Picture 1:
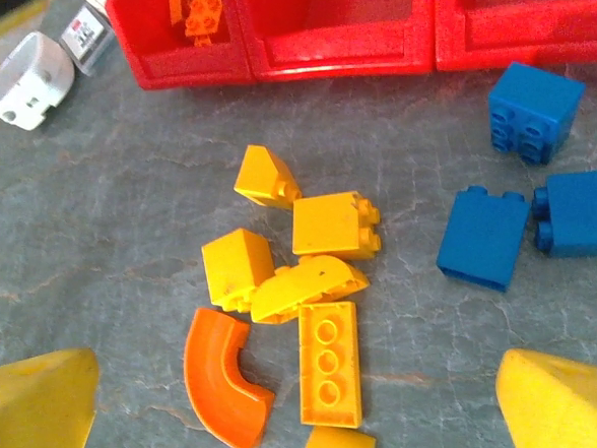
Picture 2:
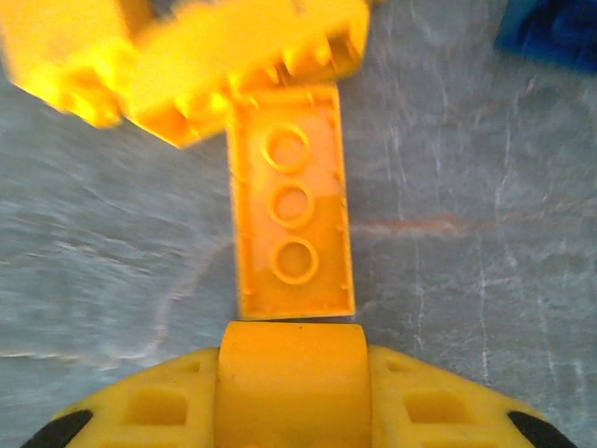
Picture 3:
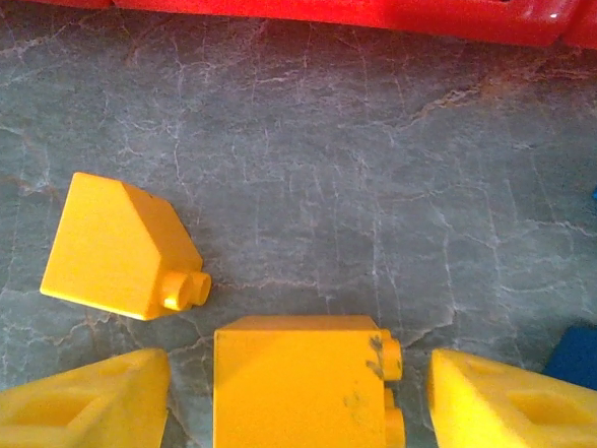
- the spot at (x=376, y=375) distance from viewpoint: 9 centimetres
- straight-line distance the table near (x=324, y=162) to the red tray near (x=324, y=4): 4 centimetres
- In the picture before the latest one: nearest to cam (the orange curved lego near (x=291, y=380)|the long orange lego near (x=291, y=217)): The orange curved lego
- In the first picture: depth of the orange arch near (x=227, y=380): 23 centimetres
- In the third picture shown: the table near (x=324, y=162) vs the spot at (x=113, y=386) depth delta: 5 centimetres
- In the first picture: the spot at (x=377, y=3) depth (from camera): 28 centimetres
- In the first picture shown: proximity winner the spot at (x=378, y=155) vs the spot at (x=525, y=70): The spot at (x=525, y=70)
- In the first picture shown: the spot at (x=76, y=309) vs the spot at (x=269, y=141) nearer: The spot at (x=269, y=141)
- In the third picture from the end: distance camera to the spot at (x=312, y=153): 27 centimetres
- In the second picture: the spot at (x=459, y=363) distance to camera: 12 centimetres
